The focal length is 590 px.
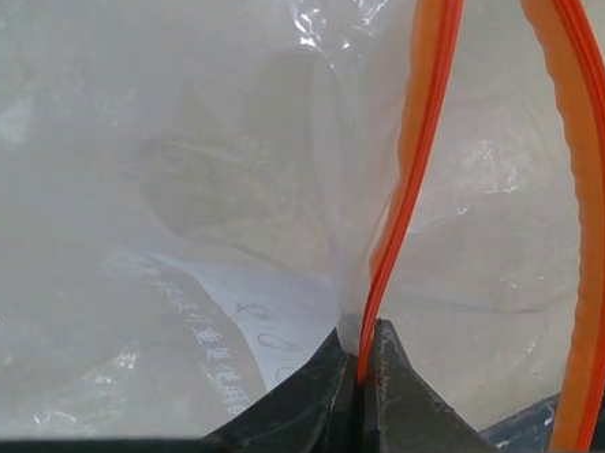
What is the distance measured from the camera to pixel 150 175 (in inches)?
10.70

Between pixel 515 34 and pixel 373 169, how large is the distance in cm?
9.7

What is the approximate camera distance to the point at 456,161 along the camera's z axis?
11.45 inches

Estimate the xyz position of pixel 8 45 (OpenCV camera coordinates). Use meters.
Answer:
(-0.113, -0.071, 0.250)

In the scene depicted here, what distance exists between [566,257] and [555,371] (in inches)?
2.94

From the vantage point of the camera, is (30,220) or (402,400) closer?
(402,400)

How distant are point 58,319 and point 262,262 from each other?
0.094 m

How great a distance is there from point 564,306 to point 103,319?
0.247 metres

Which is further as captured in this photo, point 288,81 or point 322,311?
point 322,311

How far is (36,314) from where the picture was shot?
11.11 inches

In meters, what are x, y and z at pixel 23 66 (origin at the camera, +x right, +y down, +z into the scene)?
(-0.109, -0.064, 0.253)

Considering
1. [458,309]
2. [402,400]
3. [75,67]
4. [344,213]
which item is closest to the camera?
[402,400]

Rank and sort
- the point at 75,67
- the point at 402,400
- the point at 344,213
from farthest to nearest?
the point at 344,213 → the point at 75,67 → the point at 402,400

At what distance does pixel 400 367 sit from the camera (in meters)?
0.104

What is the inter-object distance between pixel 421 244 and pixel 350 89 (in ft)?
0.292

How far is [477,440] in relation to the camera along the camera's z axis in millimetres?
73

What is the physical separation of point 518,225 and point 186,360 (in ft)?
0.606

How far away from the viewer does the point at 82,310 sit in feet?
0.934

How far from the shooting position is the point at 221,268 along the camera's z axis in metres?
0.289

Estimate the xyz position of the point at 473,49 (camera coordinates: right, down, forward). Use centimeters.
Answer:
(8.3, -8.6, 27.6)

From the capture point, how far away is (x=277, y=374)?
0.310 meters

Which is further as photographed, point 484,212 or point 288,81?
point 484,212

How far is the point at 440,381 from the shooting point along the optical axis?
32.8 centimetres
